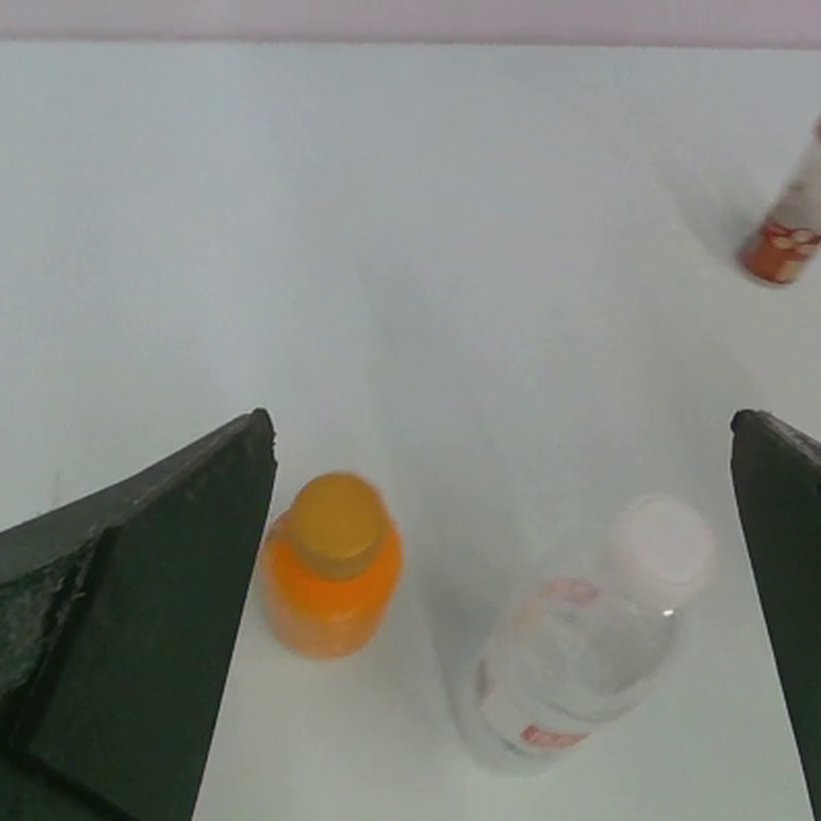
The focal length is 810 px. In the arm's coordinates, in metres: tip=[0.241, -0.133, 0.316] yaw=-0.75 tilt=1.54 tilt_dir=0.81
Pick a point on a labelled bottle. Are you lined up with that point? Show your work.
Labelled bottle: at (575, 655)
Going straight down, the gripper lands at: (371, 748)
Error right in the picture ≈ 0.058 m
Error up in the picture ≈ 0.005 m
Picture right, in the arm's axes = (cos(yaw), sin(yaw)) = (cos(-0.75), sin(-0.75)) = (0.732, -0.682)
Picture up, in the arm's axes = (-sin(yaw), cos(yaw)) = (0.682, 0.732)
Move = error right × picture right + error up × picture up = 0.058 × (0.732, -0.682) + 0.005 × (0.682, 0.732) = (0.046, -0.036) m
Target = tip + move = (0.241, -0.133) + (0.046, -0.036) = (0.287, -0.169) m
Length of the move = √(0.046² + (-0.036)²) = 0.058 m
Lined up (within 0.02 m)? 0.058 ≥ 0.02, so no
